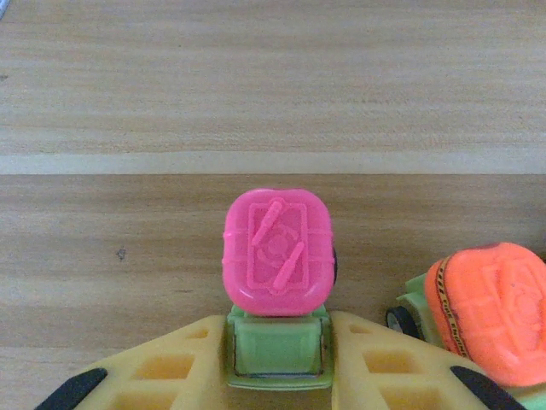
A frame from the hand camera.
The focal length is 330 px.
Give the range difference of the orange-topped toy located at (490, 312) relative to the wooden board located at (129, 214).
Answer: -0.050m
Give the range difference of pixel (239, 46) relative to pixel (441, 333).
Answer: 0.072m
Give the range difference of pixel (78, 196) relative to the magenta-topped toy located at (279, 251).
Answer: 0.049m
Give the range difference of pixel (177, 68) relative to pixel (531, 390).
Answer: 0.078m
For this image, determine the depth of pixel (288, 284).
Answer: 0.071m
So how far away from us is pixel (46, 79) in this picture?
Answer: 0.146m
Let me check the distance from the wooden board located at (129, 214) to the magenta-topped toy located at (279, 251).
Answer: 0.070m
